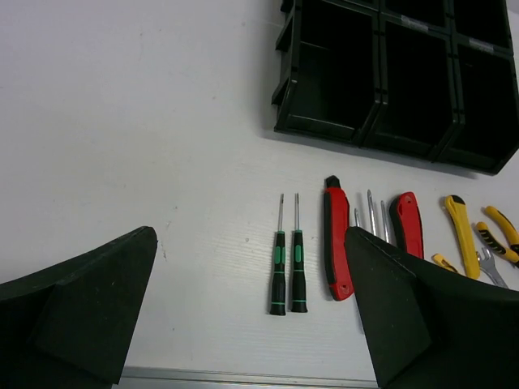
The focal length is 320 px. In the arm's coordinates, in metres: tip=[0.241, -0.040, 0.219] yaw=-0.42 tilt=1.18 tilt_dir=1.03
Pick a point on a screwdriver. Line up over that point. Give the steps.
Screwdriver: at (298, 267)
Going straight down, the gripper lands at: (201, 265)
Gap right in the image ~ 0.111 m
Gap up in the image ~ -0.001 m
Image right, in the arm's axes = (cos(yaw), sin(yaw)) = (cos(-0.42), sin(-0.42)) = (0.913, -0.408)
Image up, in the arm's axes = (-sin(yaw), cos(yaw)) = (0.408, 0.913)
Move = gap right * image right + gap up * image up = 0.111 * (0.913, -0.408) + (-0.001) * (0.408, 0.913) = (0.101, -0.046) m
Goal = tip + move = (0.241, -0.040) + (0.101, -0.046) = (0.342, -0.086) m
Distance to move = sqrt(0.101**2 + (-0.046)**2) = 0.111 m
Lined up before the move (within 0.02 m)? 0.111 >= 0.02, so no
